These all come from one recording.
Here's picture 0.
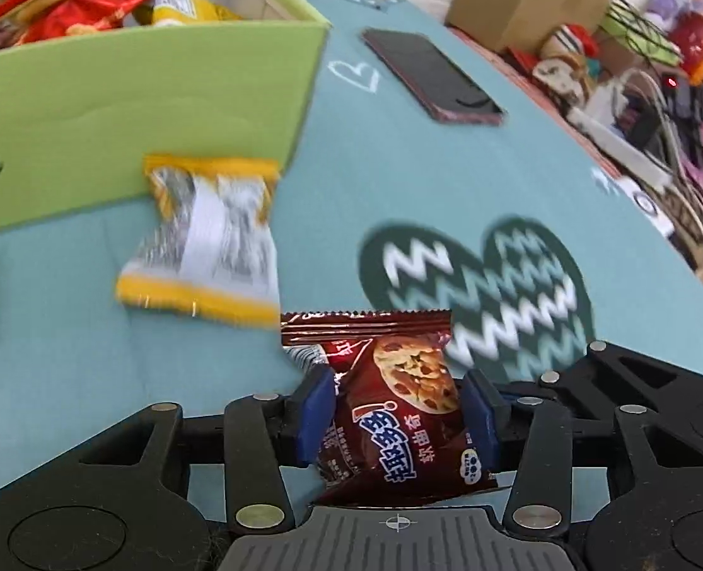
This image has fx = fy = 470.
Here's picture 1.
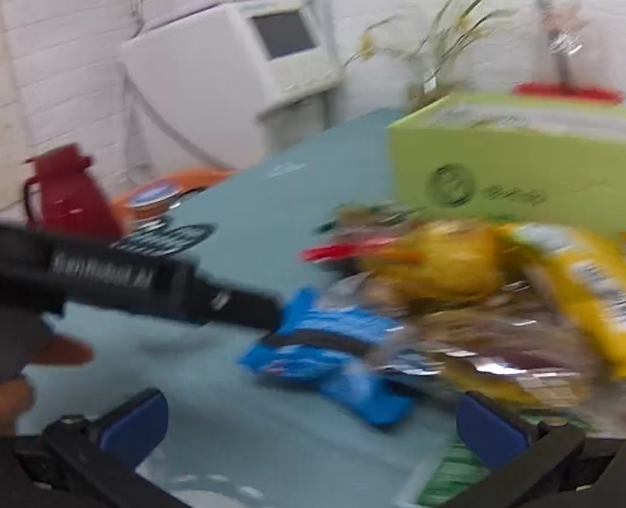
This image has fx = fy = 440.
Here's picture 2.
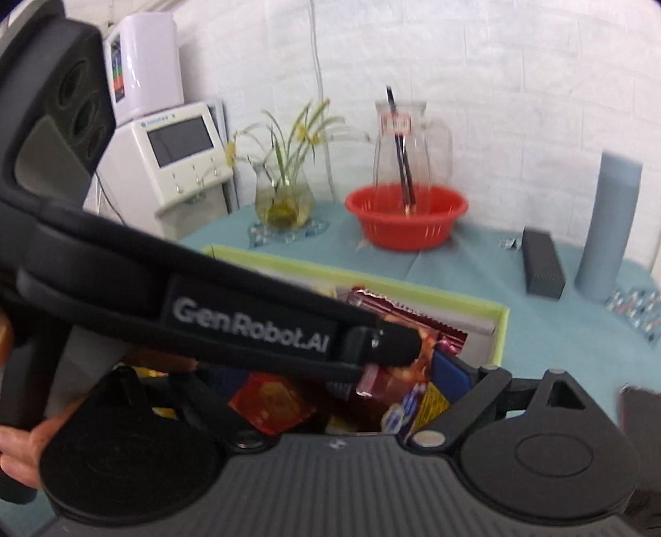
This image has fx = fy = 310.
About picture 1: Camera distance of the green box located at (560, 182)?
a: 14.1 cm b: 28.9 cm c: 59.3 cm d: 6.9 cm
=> b
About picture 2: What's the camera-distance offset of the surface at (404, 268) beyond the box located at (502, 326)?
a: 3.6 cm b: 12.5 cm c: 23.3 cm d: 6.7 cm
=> c
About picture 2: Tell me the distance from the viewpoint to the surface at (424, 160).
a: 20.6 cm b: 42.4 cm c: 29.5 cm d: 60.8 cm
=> b
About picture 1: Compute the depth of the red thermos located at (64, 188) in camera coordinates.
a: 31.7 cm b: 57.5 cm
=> b
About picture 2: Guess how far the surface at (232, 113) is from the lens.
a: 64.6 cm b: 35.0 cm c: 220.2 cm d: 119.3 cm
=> a
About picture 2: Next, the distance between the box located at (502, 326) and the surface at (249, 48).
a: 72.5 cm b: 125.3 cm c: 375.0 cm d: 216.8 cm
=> a
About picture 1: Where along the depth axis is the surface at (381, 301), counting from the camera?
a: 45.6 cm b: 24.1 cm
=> b
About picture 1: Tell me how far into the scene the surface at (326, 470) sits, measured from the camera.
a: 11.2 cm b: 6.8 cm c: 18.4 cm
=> c
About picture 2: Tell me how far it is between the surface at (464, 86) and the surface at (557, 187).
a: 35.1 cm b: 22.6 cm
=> b
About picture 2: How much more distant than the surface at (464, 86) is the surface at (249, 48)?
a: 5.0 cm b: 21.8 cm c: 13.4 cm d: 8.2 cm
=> c
